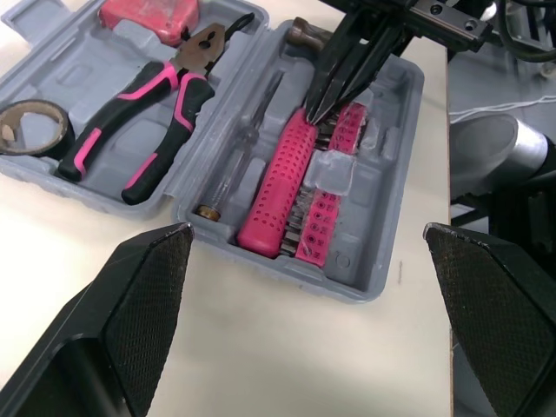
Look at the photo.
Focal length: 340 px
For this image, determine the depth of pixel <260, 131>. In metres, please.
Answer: 0.23 m.
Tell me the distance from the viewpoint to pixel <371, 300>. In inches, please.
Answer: 7 in.
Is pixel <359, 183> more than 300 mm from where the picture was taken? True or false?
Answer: False.
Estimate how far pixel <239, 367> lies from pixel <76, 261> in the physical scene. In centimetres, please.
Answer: 10 cm.
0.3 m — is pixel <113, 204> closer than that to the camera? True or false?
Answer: True.
